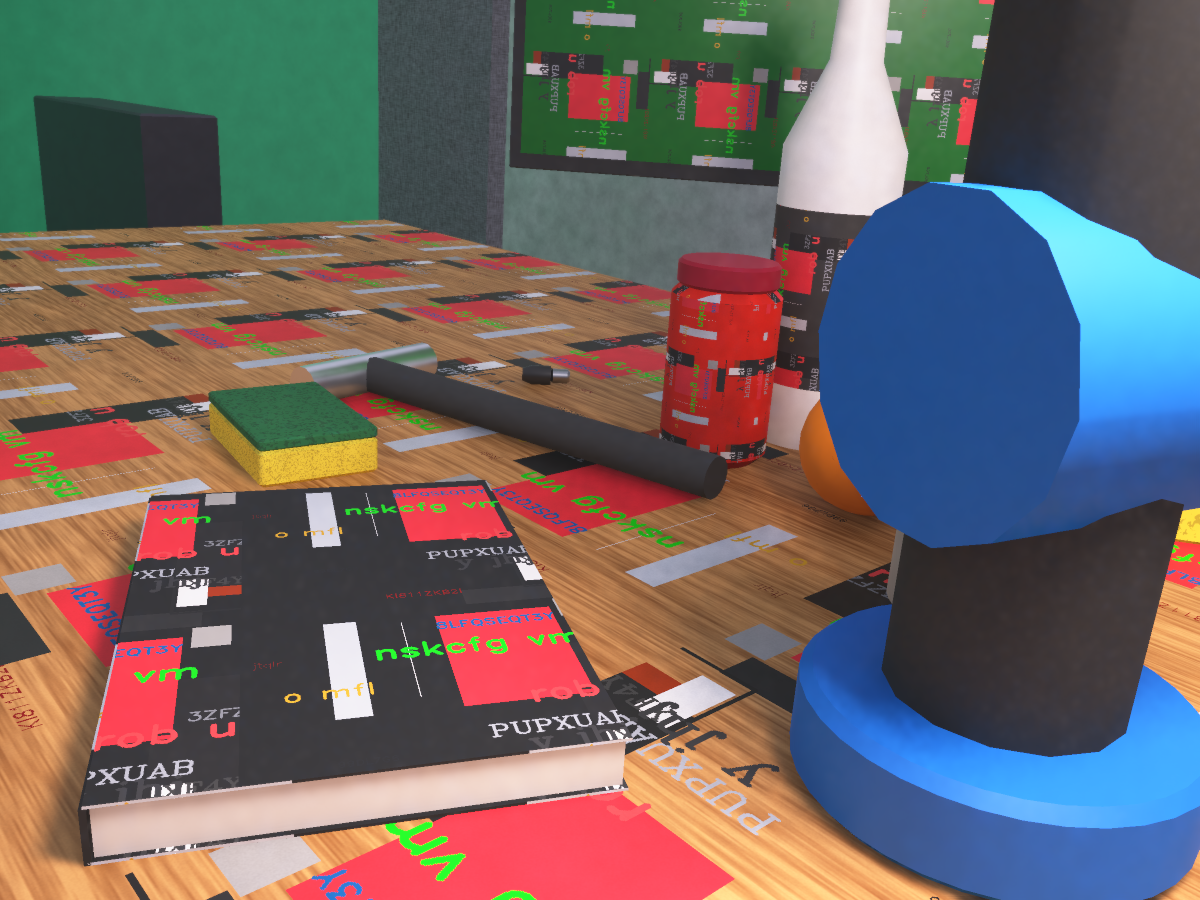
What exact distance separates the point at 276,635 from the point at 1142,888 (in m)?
0.287

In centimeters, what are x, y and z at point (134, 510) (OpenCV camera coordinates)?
(-23.1, 3.0, 53.2)

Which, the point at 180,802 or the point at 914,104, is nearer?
the point at 180,802

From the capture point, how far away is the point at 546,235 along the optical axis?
4007 mm

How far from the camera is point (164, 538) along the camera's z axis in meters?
0.457

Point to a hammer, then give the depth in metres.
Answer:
[517, 417], 0.656 metres

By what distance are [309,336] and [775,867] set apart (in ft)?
2.259

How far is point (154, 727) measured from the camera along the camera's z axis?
32.8 centimetres

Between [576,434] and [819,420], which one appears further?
[576,434]

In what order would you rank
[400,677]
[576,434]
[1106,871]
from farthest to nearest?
[576,434], [400,677], [1106,871]

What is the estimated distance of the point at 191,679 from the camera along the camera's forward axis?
35.4cm

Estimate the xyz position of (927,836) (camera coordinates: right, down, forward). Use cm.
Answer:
(9.3, 11.0, 30.6)

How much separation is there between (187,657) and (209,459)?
0.855ft

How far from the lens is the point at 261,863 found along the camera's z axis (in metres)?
0.303

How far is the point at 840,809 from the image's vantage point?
0.328 m

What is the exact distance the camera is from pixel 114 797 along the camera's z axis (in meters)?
0.296

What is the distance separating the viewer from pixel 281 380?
767mm

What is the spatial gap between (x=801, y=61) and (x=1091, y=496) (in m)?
0.626

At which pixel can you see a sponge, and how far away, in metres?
(292, 433), 0.576 metres
